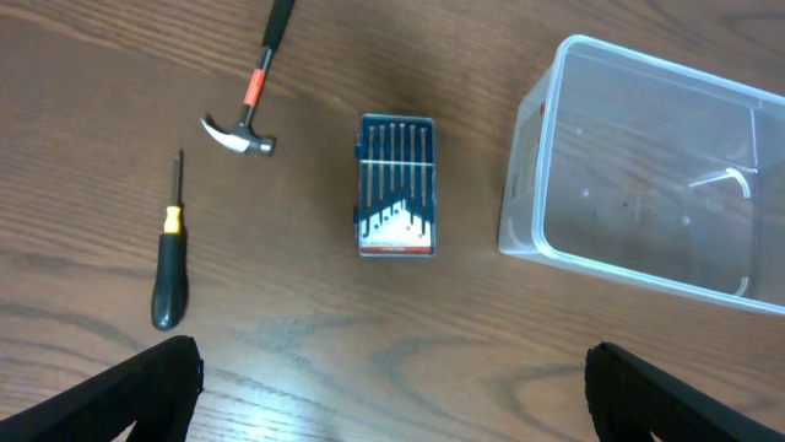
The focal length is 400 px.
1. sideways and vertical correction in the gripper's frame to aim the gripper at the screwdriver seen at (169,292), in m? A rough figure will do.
You'd move 0.18 m left and 0.12 m down.
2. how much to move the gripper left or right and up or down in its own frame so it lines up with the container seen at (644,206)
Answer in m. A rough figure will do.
You'd move 0.26 m right and 0.10 m down.
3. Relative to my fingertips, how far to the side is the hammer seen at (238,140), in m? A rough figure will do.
Just about 0.14 m left.
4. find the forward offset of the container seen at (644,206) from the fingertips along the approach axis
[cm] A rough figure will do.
31 cm from the fingertips.
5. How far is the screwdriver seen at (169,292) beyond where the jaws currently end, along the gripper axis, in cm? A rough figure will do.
19 cm in the pointing direction.
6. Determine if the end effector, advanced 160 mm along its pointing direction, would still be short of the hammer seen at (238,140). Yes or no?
yes
